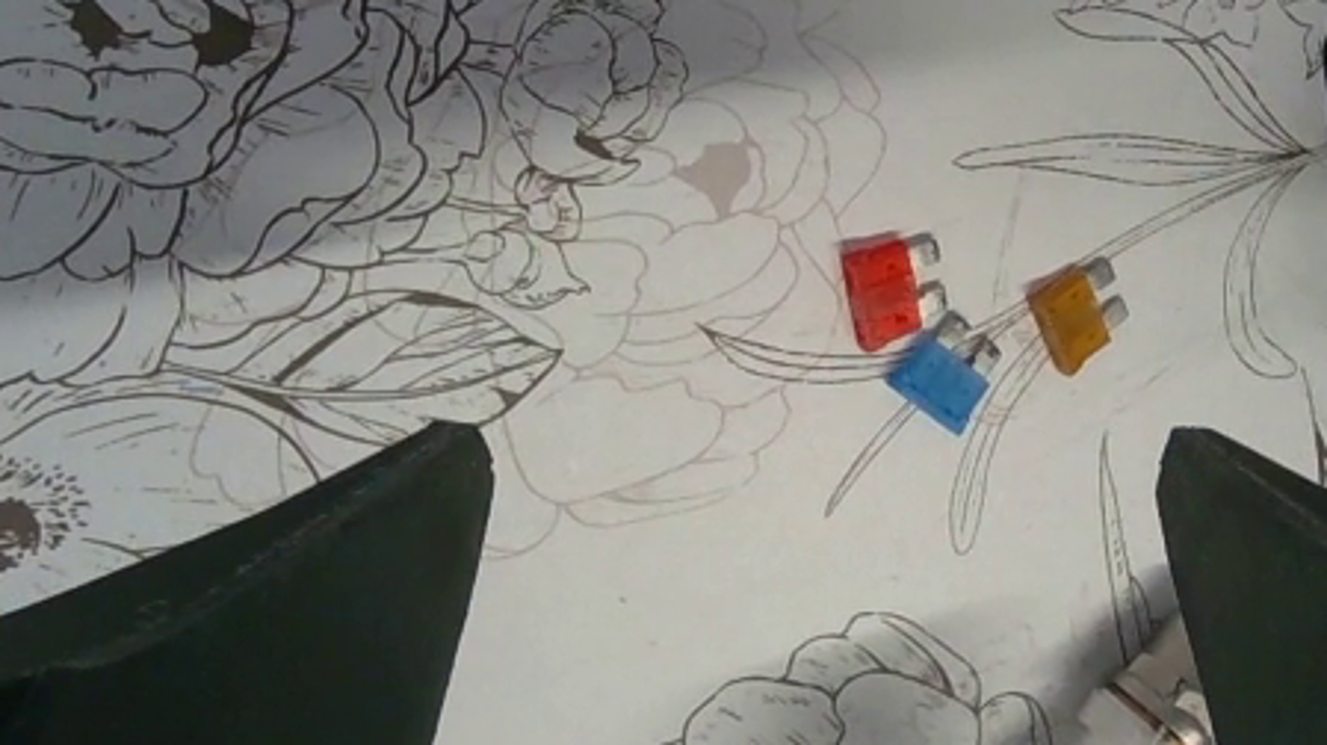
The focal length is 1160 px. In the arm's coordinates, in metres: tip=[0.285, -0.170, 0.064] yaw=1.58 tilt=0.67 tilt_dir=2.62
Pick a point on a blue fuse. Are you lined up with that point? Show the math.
Blue fuse: pixel (941, 379)
Spot straight below the gripper: (671, 314)
Offset right in the picture ≈ 0.052 m
Offset up in the picture ≈ -0.018 m
Picture right, in the arm's axes = (cos(yaw), sin(yaw)) = (cos(1.58), sin(1.58)) = (-0.009, 1.000)
Picture up, in the arm's axes = (-sin(yaw), cos(yaw)) = (-1.000, -0.009)
Move = offset right × picture right + offset up × picture up = 0.052 × (-0.009, 1.000) + (-0.018) × (-1.000, -0.009) = (0.018, 0.052) m
New position = tip + move = (0.285, -0.170) + (0.018, 0.052) = (0.303, -0.118) m
Distance to move = √(0.018² + 0.052²) = 0.055 m
Lined up (within 0.02 m)? 0.055 ≥ 0.02, so no
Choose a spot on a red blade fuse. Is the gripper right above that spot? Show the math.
Red blade fuse: pixel (888, 303)
Spot straight below the gripper: (671, 314)
Offset right in the picture ≈ 0.040 m
Offset up in the picture ≈ -0.001 m
Picture right, in the arm's axes = (cos(yaw), sin(yaw)) = (cos(1.58), sin(1.58)) = (-0.009, 1.000)
Picture up, in the arm's axes = (-sin(yaw), cos(yaw)) = (-1.000, -0.009)
Move = offset right × picture right + offset up × picture up = 0.040 × (-0.009, 1.000) + (-0.001) × (-1.000, -0.009) = (0.001, 0.040) m
New position = tip + move = (0.285, -0.170) + (0.001, 0.040) = (0.286, -0.130) m
Distance to move = √(0.001² + 0.040²) = 0.040 m
Lined up (within 0.02 m)? 0.040 ≥ 0.02, so no
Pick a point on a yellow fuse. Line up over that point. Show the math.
Yellow fuse: pixel (1074, 311)
Spot straight below the gripper: (671, 314)
Offset right in the picture ≈ 0.081 m
Offset up in the picture ≈ -0.009 m
Picture right, in the arm's axes = (cos(yaw), sin(yaw)) = (cos(1.58), sin(1.58)) = (-0.009, 1.000)
Picture up, in the arm's axes = (-sin(yaw), cos(yaw)) = (-1.000, -0.009)
Move = offset right × picture right + offset up × picture up = 0.081 × (-0.009, 1.000) + (-0.009) × (-1.000, -0.009) = (0.008, 0.081) m
New position = tip + move = (0.285, -0.170) + (0.008, 0.081) = (0.293, -0.089) m
Distance to move = √(0.008² + 0.081²) = 0.081 m
Lined up already (within 0.02 m)? 0.081 ≥ 0.02, so no
